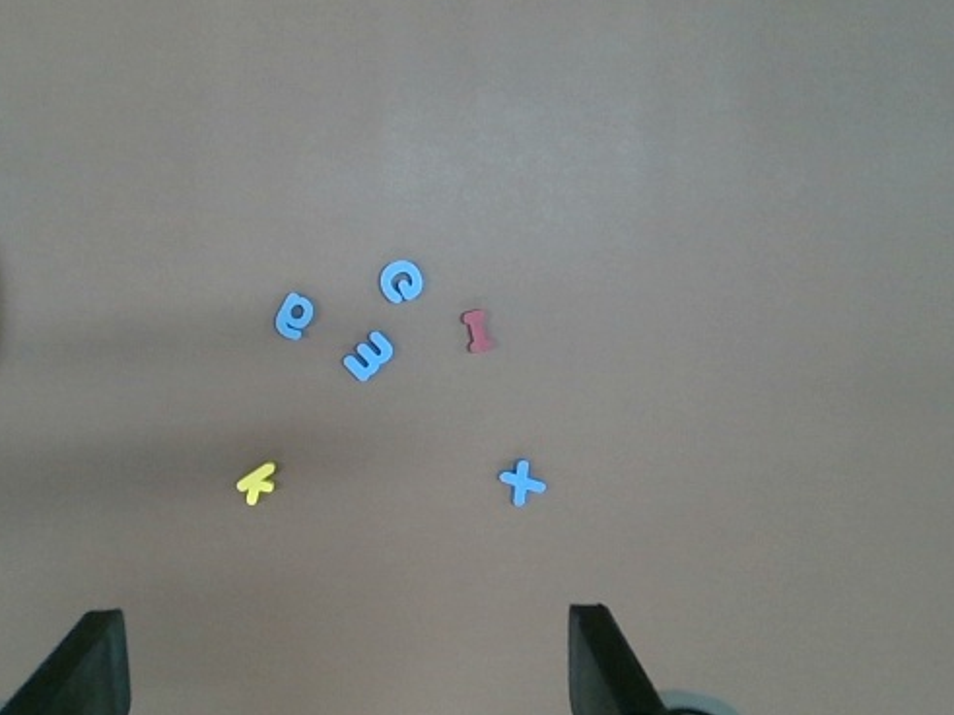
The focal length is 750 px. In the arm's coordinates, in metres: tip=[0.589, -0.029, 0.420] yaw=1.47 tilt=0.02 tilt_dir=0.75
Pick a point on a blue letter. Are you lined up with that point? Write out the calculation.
Blue letter: at (366, 362)
Going straight down, the gripper lands at: (372, 354)
Offset right in the picture ≈ -0.004 m
Offset up in the picture ≈ -0.005 m
Picture right, in the arm's axes = (cos(yaw), sin(yaw)) = (cos(1.47), sin(1.47)) = (0.101, 0.995)
Picture up, in the arm's axes = (-sin(yaw), cos(yaw)) = (-0.995, 0.101)
Move = offset right × picture right + offset up × picture up = -0.004 × (0.101, 0.995) + (-0.005) × (-0.995, 0.101) = (0.005, -0.004) m
Target = tip + move = (0.589, -0.029) + (0.005, -0.004) = (0.594, -0.033) m
Distance to move = √(0.005² + (-0.004)²) = 0.006 m
Lined up (within 0.02 m)? 0.006 < 0.02, so yes
